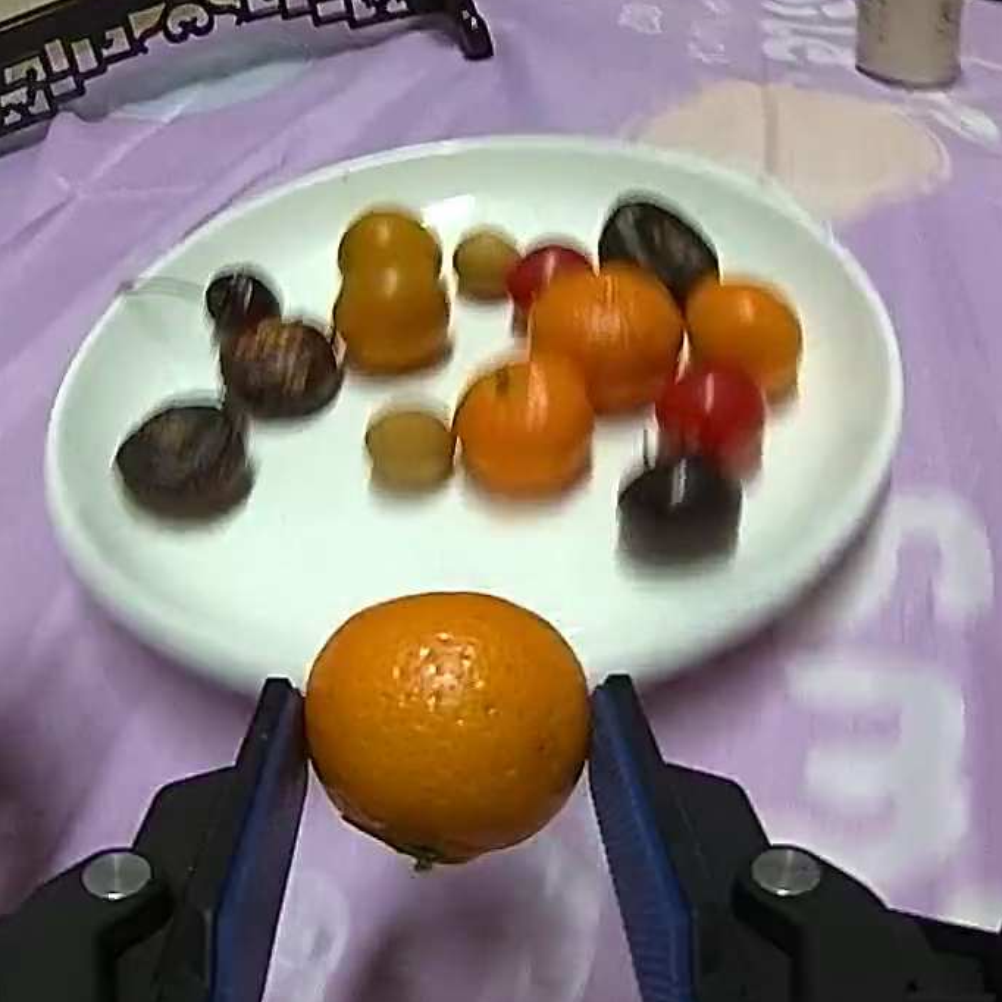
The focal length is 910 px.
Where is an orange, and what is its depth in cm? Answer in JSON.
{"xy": [448, 726], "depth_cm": 10.7}
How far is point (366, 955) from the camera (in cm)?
16.9
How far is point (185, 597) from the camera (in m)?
0.229
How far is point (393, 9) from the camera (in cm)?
58.3
